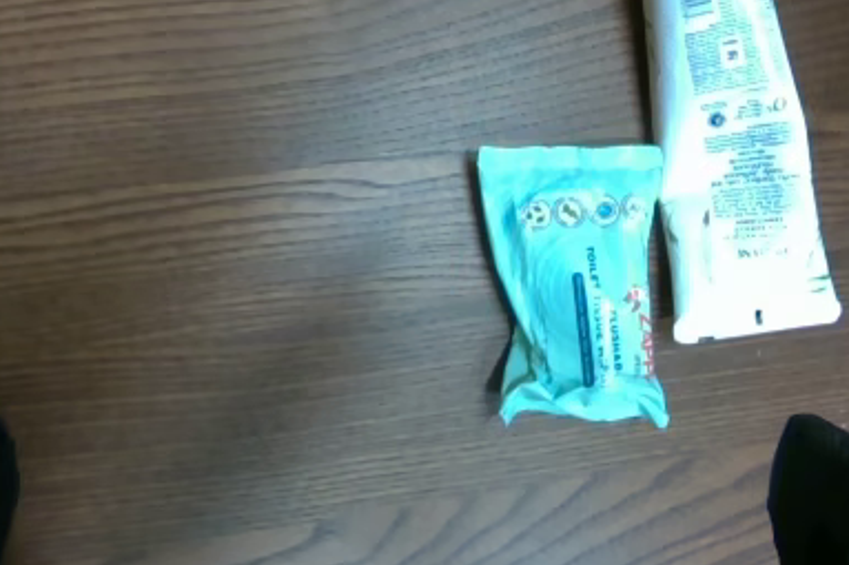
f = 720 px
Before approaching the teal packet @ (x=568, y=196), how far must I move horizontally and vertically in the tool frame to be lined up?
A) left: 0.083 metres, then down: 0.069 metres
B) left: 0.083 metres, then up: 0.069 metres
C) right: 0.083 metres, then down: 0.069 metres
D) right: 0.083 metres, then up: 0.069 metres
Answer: C
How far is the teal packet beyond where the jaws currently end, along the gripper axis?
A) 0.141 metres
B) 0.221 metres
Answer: B
